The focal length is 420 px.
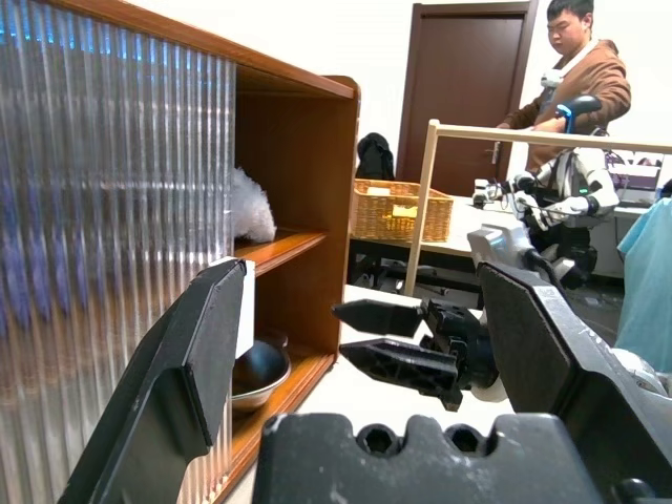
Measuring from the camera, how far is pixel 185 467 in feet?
0.251

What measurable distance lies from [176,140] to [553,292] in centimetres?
19.3

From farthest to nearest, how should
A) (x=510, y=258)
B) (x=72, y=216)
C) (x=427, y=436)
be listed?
(x=510, y=258), (x=72, y=216), (x=427, y=436)

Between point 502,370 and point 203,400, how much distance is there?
69 mm

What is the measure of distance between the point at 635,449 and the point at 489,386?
0.222 m

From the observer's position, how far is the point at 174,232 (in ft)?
0.725

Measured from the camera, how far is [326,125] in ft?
1.554

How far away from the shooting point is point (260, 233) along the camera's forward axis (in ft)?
1.269

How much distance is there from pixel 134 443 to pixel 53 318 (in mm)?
132

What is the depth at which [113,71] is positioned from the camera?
0.574 ft

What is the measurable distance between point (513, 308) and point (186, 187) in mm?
185

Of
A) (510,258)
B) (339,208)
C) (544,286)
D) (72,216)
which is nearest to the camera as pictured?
(544,286)

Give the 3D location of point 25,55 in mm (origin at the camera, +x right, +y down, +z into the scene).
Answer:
(-107, -69, 142)

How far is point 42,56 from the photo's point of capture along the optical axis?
5.78 inches

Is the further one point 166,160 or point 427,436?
point 166,160

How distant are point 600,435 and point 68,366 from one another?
0.187 m

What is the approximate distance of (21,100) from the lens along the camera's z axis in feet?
0.470

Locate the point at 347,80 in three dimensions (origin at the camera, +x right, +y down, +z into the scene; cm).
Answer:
(1.0, -18.1, 43.0)

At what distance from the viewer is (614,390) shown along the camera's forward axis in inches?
2.70

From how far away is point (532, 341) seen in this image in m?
0.085

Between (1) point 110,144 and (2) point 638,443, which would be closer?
(2) point 638,443

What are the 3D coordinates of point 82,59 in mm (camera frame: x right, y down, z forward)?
(-99, -76, 160)

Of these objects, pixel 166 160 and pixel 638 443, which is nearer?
pixel 638 443
